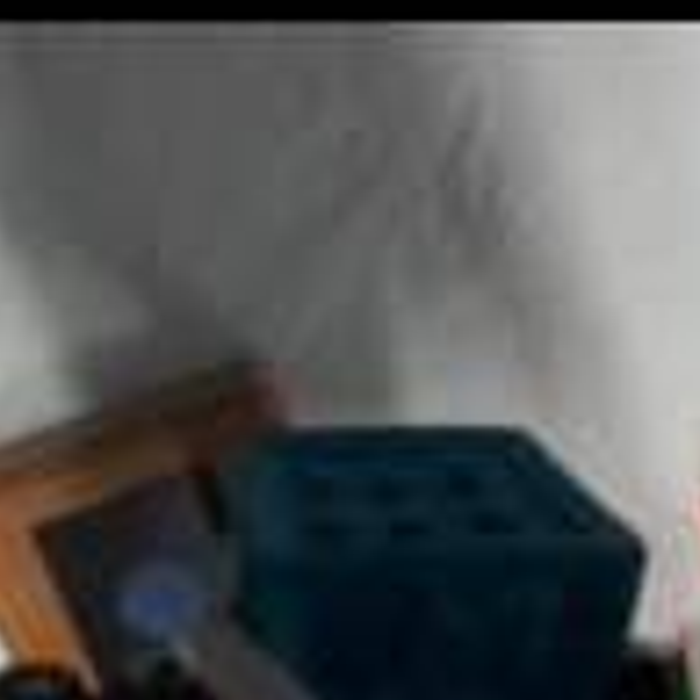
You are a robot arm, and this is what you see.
(1) Does point <386, 508> appear closer to the camera than point <111, 544> in this picture?
Solution: Yes.
(2) Camera distance of point <155, 371>, in cm?
Solution: 23.2cm.
(3) What's the as-the-crow-flies distance from point <306, 653> to point <155, 371>, in cm?
Solution: 13.1cm.
